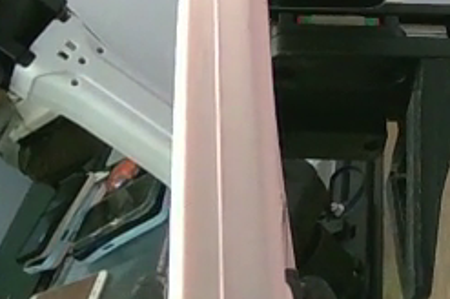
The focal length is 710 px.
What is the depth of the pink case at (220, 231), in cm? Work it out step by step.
True size: about 1.4 cm
Edges: (172, 231), (288, 231)
Size in pixels = 288 - 172 = 116 px
Distance = focal length * true size / size in pixels = 710 * 1.4 / 116 = 8.6 cm
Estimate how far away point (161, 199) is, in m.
0.92
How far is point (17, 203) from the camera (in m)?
3.46
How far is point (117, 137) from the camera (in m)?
0.53
